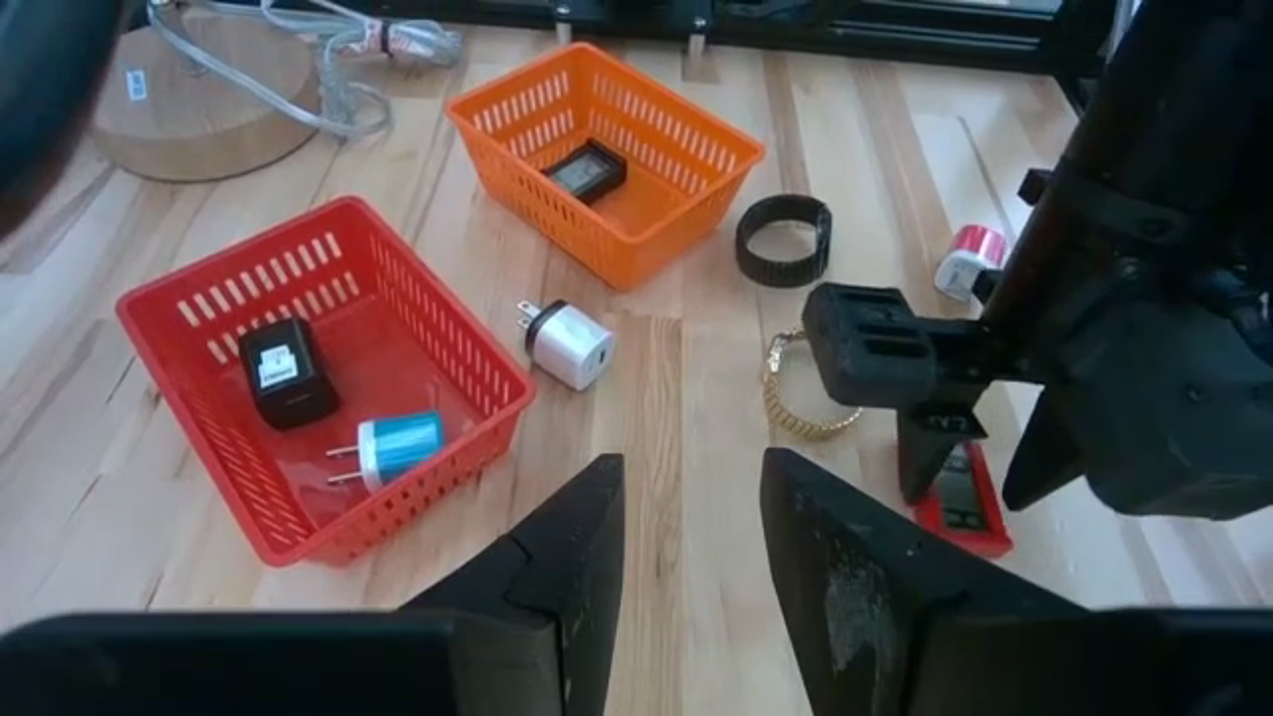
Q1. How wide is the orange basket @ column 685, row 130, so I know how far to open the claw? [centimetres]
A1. about 15.8 cm

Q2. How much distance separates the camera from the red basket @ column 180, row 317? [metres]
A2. about 0.287 m

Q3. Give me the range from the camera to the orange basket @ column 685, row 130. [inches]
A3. about 15.3 in

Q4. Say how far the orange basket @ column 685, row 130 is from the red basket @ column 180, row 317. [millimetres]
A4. about 281 mm

